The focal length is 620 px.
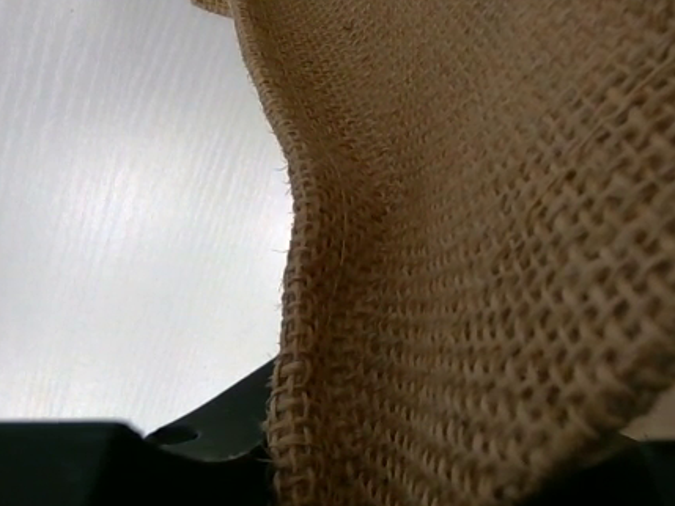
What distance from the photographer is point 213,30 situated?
24.3 cm

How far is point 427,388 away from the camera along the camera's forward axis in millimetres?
68

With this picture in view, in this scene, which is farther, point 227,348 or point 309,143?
point 227,348

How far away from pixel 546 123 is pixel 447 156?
0.063 feet

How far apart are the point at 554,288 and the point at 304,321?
38 millimetres

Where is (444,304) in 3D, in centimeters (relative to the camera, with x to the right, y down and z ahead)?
(1.3, 0.6, 7.2)

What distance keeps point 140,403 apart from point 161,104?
0.153 m

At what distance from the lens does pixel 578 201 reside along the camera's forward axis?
0.186 feet

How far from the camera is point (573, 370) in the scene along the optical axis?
0.051 metres

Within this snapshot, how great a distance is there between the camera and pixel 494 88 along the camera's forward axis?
3.06 inches

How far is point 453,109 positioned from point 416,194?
1.3cm

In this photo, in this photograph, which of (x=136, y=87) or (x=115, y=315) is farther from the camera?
(x=115, y=315)

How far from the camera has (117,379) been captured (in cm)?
30.8

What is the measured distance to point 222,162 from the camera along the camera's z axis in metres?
0.269

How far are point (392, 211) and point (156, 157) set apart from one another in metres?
0.193

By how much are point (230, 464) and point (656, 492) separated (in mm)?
26

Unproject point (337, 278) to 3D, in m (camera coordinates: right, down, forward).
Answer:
(0.000, 0.004, 0.088)

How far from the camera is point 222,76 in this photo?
252mm

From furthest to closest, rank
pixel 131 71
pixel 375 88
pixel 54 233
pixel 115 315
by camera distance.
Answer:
pixel 115 315
pixel 54 233
pixel 131 71
pixel 375 88

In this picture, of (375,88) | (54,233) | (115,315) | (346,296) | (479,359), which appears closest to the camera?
(479,359)

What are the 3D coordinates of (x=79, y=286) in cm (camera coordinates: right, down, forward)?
(-11.4, 1.5, 28.1)

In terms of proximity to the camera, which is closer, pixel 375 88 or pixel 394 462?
pixel 394 462

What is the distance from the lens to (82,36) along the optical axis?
235mm
